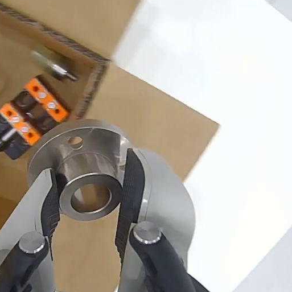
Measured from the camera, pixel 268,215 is 0.48 metres away.
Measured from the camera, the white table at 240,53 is 0.39 metres away.
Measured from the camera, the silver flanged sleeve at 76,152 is 0.13 metres away.
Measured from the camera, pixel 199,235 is 0.47 metres away.
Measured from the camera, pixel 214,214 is 0.46 metres away.
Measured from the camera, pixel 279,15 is 0.39 metres away.
